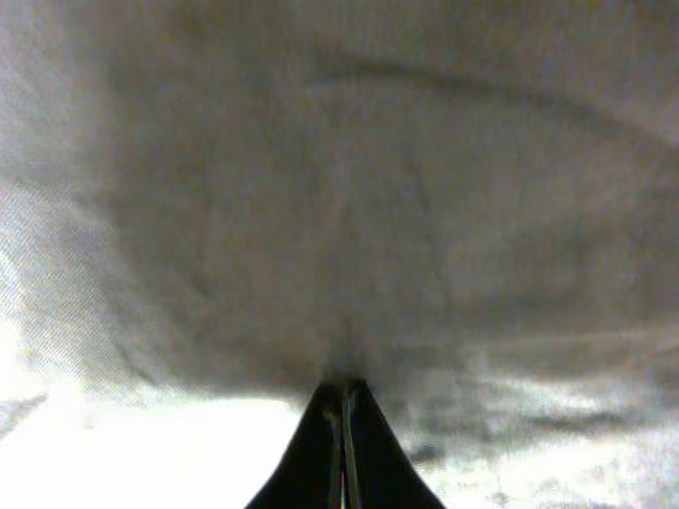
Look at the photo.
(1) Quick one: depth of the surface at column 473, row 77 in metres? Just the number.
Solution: 0.069
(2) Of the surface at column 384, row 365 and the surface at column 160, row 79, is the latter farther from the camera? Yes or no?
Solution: No.
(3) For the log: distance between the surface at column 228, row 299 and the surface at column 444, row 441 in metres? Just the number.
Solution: 0.057
